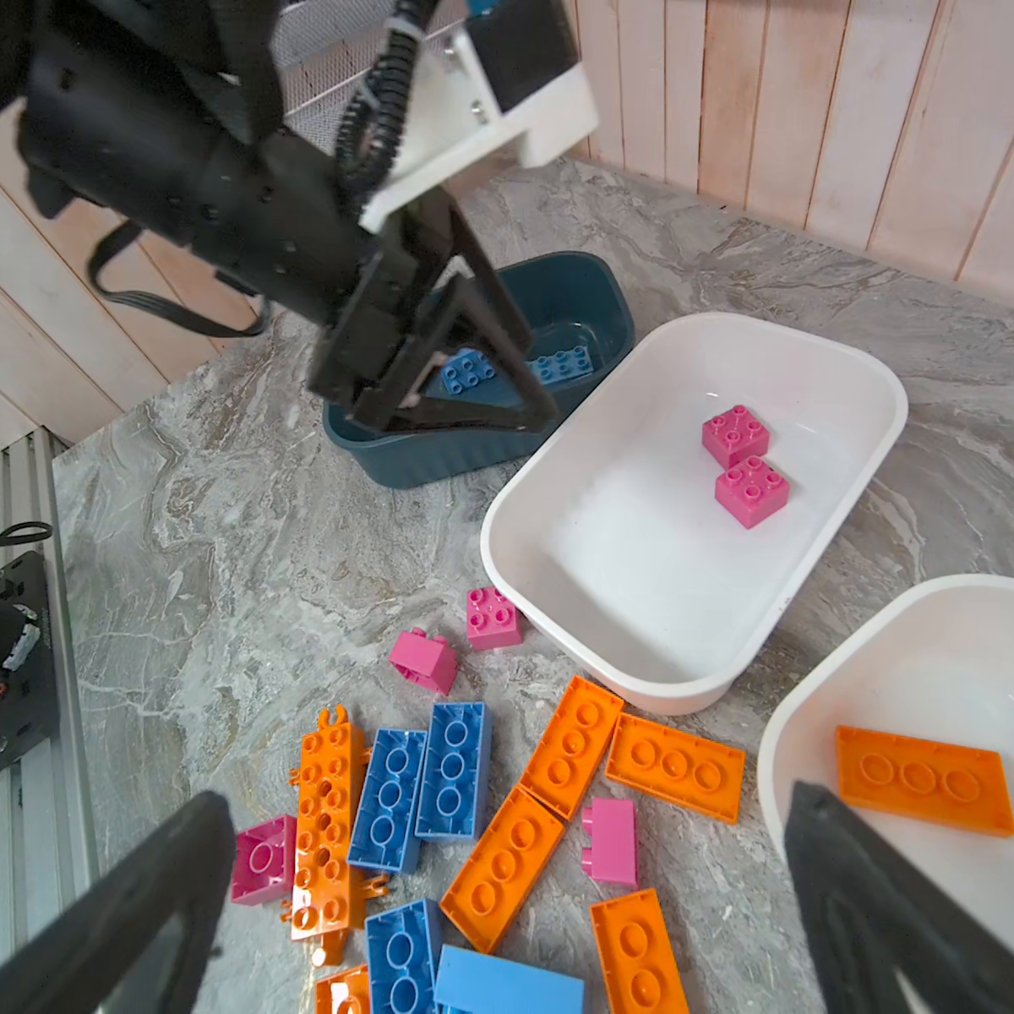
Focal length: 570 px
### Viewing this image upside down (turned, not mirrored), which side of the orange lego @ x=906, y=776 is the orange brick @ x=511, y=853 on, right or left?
right

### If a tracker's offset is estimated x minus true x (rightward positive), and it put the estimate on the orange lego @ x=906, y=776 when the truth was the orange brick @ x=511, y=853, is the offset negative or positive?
positive

